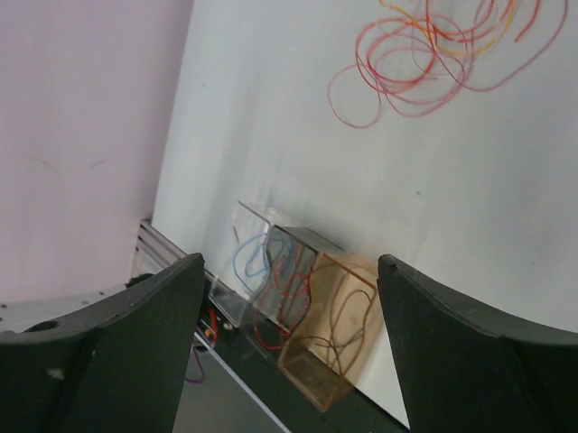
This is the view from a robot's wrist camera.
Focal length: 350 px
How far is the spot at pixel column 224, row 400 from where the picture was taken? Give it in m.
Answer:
That's 0.607 m.
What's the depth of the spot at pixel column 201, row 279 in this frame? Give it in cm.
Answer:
It's 14.1 cm away.
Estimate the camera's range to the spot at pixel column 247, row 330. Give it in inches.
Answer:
The camera is 21.9 in from the spot at pixel column 247, row 330.
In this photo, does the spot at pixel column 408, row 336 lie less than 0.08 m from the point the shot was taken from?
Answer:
No.
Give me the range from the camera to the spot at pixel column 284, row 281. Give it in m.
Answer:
The spot at pixel column 284, row 281 sits about 0.512 m away.
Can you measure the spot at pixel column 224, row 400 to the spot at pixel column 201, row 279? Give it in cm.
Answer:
Best guess: 55.6 cm.
